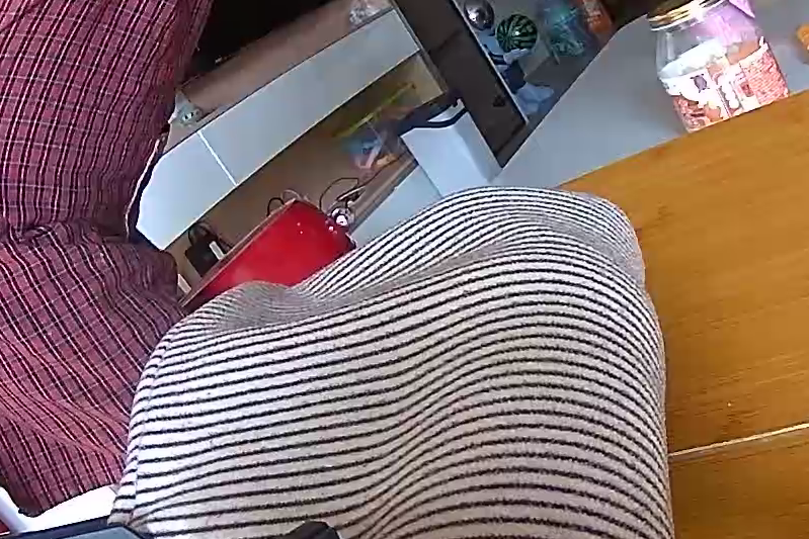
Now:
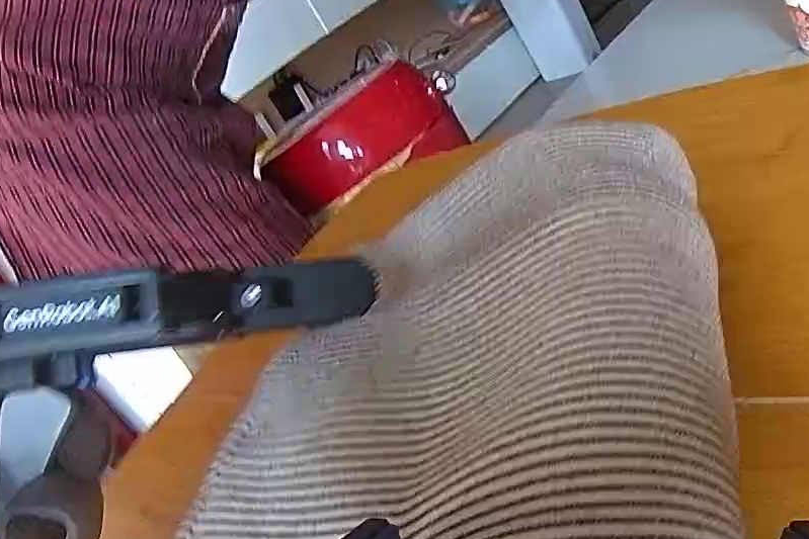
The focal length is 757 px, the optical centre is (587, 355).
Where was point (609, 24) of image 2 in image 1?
[510, 149]
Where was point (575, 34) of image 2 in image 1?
[478, 164]
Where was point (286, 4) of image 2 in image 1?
[193, 160]
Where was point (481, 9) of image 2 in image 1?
[386, 151]
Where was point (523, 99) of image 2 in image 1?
hidden
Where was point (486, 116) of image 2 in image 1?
hidden
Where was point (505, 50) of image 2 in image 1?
[412, 188]
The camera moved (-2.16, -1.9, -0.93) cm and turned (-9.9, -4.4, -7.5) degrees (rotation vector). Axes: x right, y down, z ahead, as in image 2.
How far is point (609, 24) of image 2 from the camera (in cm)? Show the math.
In image 1: (510, 149)
Lens distortion: too large to triangulate
Depth ~ 271.5 cm
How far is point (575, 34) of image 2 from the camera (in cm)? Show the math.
In image 1: (478, 164)
Lens distortion: too large to triangulate
Depth ~ 233.1 cm
